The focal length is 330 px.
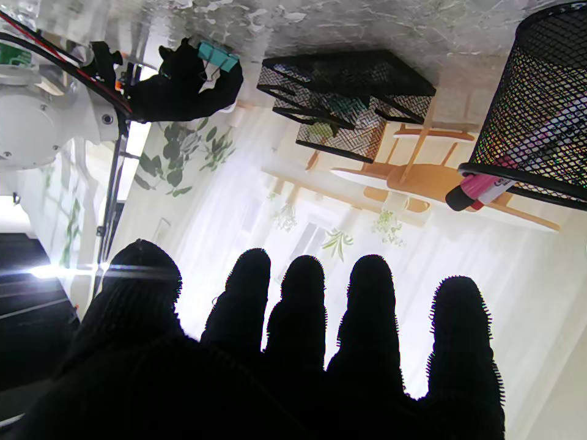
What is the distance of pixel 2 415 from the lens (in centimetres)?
222.0

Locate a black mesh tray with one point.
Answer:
[345,98]

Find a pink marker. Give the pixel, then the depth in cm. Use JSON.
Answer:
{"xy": [557, 135], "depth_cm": 18.7}

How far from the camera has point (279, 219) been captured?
82.7 centimetres

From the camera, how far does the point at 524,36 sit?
208 millimetres

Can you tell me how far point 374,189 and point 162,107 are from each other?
38.9 centimetres

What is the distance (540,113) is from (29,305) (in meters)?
3.711

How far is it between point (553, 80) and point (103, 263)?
1482 millimetres

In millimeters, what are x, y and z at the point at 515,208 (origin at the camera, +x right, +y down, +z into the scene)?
(304, -16, 456)

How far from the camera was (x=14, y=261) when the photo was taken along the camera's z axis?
3.088 m

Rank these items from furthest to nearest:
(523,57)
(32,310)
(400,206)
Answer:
(32,310), (400,206), (523,57)

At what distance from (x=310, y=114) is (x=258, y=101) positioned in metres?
0.514

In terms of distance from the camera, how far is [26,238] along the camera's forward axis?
3386 mm

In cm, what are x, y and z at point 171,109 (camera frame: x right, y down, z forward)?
(-16.4, -14.8, 45.1)

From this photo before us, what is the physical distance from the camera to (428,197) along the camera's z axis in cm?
54.2

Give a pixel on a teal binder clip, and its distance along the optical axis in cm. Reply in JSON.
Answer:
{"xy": [218, 55], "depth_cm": 47.1}

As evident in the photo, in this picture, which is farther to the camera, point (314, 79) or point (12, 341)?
point (12, 341)

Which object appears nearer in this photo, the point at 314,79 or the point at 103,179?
the point at 314,79

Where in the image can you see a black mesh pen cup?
(572, 104)

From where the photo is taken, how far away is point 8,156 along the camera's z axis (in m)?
0.352

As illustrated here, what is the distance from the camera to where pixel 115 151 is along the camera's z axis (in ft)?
4.362
